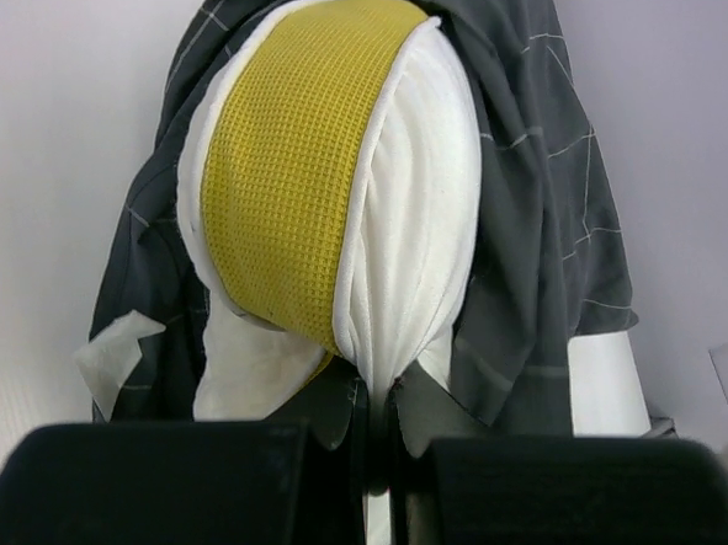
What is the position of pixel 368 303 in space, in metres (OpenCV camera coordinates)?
(0.001, 0.007, 0.111)

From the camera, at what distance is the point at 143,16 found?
380 mm

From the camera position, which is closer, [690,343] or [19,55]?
[19,55]

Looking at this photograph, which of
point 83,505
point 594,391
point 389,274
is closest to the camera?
point 83,505

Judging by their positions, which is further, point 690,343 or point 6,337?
point 690,343

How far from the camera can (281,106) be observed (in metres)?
0.12

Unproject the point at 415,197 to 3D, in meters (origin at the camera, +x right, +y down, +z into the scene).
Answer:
(0.013, -0.018, 0.118)

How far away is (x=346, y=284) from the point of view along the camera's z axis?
10.7 cm

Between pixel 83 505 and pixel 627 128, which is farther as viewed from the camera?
pixel 627 128

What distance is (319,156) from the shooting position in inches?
4.35

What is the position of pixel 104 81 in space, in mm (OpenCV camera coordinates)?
(-191, -140, 355)

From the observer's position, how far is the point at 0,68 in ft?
1.06

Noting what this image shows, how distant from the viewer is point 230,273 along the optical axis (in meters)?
0.12

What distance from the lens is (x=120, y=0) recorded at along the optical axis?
37.3 centimetres

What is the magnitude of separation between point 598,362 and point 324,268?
609 millimetres

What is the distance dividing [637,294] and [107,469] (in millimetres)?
760

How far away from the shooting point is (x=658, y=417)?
66.9cm

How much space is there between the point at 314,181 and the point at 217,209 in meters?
0.03

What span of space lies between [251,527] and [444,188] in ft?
0.34

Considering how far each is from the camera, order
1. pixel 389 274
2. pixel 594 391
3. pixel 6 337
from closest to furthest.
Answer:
pixel 389 274
pixel 6 337
pixel 594 391

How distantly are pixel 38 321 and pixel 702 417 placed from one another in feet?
2.49

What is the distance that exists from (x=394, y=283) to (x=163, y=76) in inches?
13.80

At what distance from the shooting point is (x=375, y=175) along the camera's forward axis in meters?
0.11
